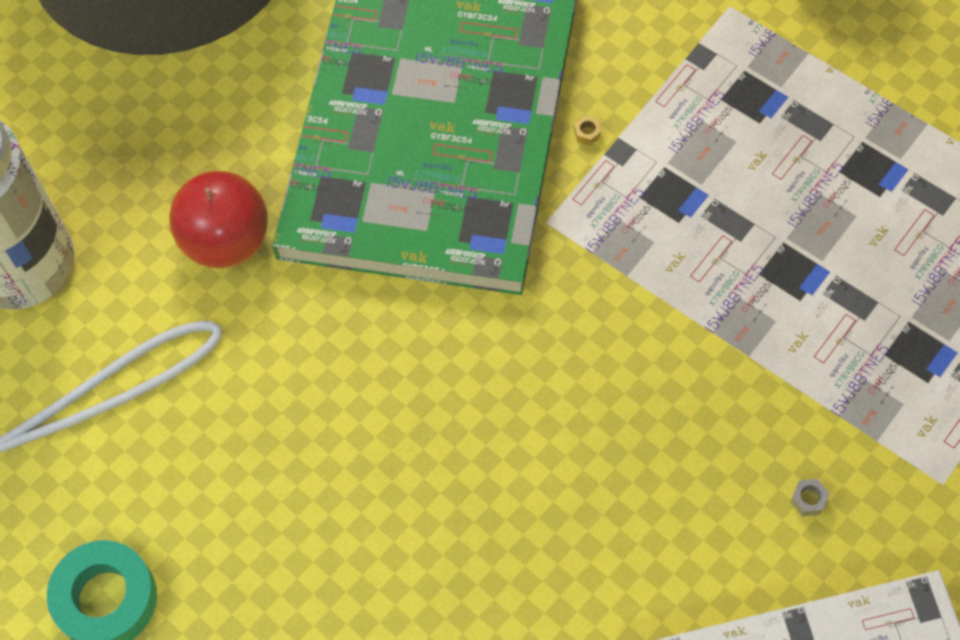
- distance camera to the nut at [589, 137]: 1.11 meters.
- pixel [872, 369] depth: 1.04 meters.
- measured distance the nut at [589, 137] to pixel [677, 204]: 0.07 meters.
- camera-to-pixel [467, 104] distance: 1.11 meters.
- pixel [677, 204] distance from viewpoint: 1.09 meters.
